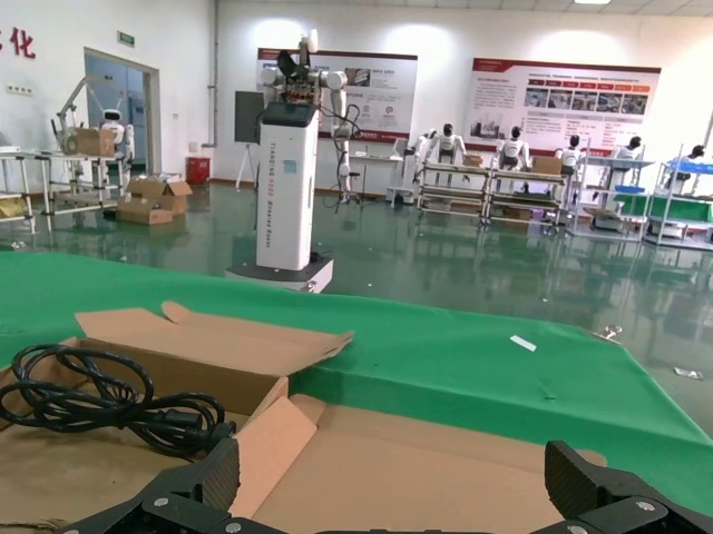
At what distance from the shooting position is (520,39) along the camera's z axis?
5.906 meters

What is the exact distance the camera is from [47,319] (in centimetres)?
62.8

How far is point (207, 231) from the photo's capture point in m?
4.567

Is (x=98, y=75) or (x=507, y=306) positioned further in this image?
(x=98, y=75)

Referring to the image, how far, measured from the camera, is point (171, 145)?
6.362 m

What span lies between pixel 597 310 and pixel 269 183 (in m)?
2.474

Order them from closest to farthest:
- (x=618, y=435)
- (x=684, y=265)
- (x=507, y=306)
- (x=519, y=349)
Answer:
1. (x=618, y=435)
2. (x=519, y=349)
3. (x=507, y=306)
4. (x=684, y=265)

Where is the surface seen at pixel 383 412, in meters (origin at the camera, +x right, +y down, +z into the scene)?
(0.028, 0.160, 0.488)

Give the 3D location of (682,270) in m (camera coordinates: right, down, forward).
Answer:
(3.306, 0.012, 4.412)

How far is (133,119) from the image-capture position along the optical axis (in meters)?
5.902

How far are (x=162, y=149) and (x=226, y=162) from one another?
103.7 cm

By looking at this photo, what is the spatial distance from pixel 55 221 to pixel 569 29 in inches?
263.19

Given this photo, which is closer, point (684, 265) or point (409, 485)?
point (409, 485)

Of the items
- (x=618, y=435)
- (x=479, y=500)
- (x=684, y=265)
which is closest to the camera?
(x=479, y=500)

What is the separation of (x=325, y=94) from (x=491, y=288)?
6.391ft

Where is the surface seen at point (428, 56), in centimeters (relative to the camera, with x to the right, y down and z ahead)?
(97.9, -301.7, 612.2)

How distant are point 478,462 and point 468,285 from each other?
318.8cm

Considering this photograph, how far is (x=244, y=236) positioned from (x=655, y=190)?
4964 mm

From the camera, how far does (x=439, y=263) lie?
4062mm

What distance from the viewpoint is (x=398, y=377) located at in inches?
20.99

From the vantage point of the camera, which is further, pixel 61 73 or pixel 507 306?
pixel 61 73

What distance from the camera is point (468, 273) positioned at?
3828 millimetres

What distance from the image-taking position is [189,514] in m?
0.103
